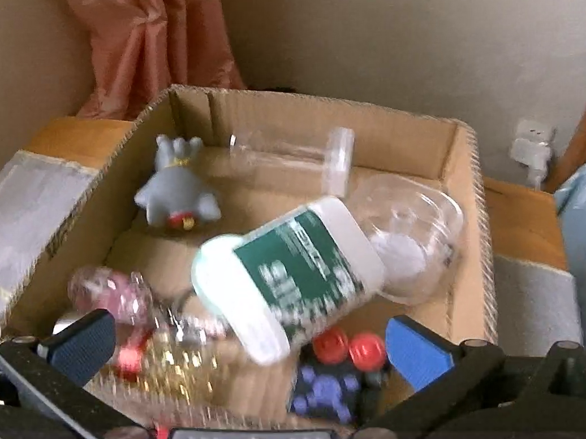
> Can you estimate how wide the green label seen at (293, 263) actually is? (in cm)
~5 centimetres
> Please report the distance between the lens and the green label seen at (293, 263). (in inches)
~8 inches
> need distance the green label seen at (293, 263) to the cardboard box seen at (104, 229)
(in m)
~0.15 metres
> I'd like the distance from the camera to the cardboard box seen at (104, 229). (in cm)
~29 centimetres
